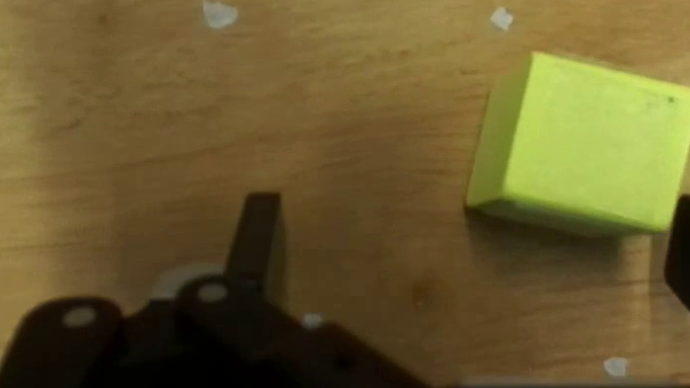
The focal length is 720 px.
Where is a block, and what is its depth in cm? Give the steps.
Pixel: (596, 147)
Opposite edges: (482, 125), (684, 173)
Apparent size = sqrt((684 - 482)^2 + (173 - 125)^2) = 208 px
Physical size: about 4.3 cm
Distance = focal length * physical size / apparent size = 720 * 4.3 / 208 = 14.9 cm
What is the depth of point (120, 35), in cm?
16.7
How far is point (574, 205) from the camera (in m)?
0.149
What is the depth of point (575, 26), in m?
0.173
